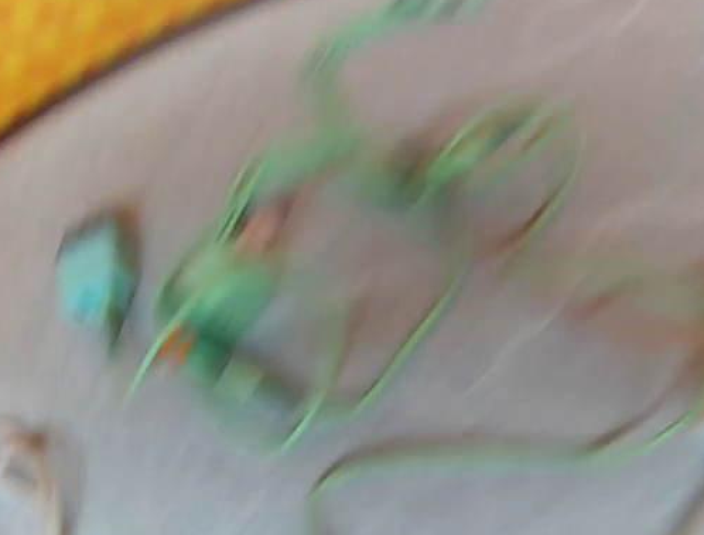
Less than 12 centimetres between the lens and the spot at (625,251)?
No
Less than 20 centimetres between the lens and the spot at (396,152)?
No
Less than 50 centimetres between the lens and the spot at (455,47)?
Yes
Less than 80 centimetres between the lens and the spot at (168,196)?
Yes
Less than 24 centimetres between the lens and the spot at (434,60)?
No
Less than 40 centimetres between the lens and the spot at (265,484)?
Yes
